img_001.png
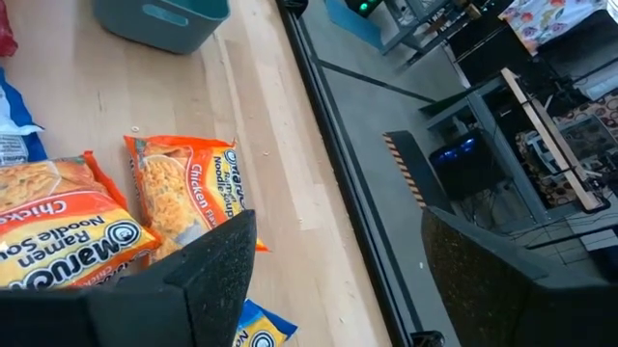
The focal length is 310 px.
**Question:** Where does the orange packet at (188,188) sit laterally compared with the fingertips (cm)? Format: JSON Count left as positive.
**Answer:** {"left_cm": 11.6}

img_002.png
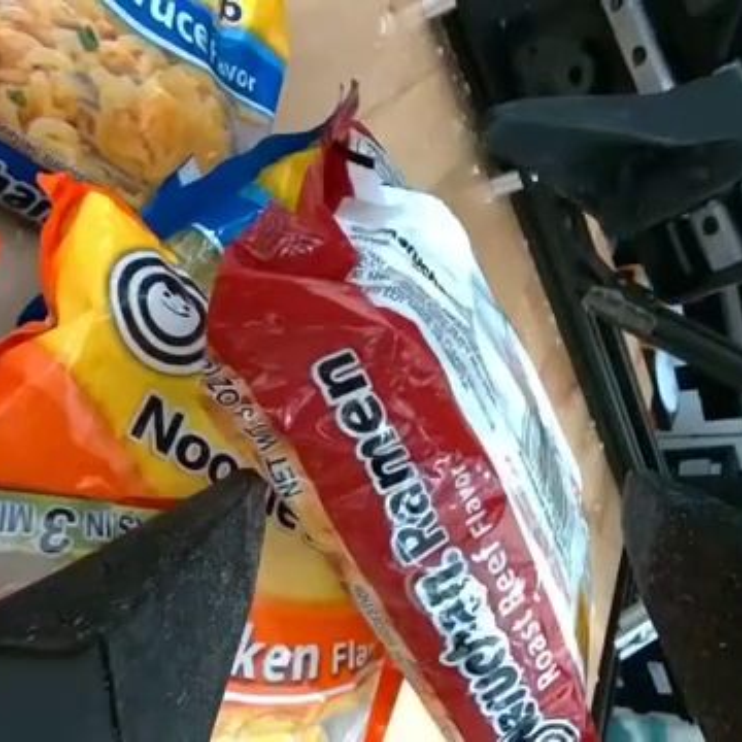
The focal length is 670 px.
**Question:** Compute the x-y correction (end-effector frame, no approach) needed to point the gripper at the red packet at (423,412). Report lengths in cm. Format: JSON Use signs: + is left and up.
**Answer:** {"left_cm": 0.3, "up_cm": 1.1}

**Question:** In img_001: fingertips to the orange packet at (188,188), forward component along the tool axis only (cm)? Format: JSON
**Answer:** {"answer_cm": 15.8}

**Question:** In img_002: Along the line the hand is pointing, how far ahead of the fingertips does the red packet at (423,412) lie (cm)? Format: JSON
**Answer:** {"answer_cm": 0.7}

